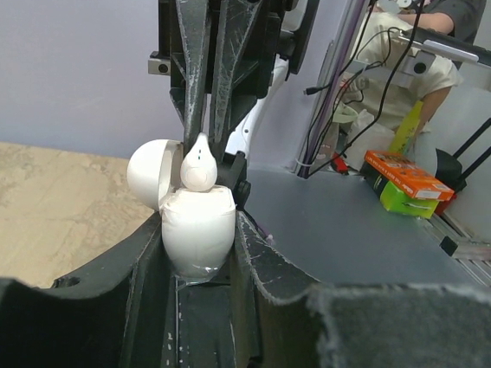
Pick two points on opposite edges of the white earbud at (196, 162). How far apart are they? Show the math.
Physical size ≈ 1.4 cm
Opposite edges: (182, 162), (216, 162)
Size in the image = 216 − 182 = 34 px
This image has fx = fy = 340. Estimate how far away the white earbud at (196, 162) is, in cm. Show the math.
Distance from the camera = focal length × physical size ÷ size in the image = 340 × 1.4 ÷ 34 = 14.0 cm
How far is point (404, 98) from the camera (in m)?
0.837
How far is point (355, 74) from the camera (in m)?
0.732
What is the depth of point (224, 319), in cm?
40.4
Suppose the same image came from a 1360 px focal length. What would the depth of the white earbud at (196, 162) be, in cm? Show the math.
Distance from the camera = focal length × physical size ÷ size in the image = 1360 × 1.4 ÷ 34 = 56.0 cm
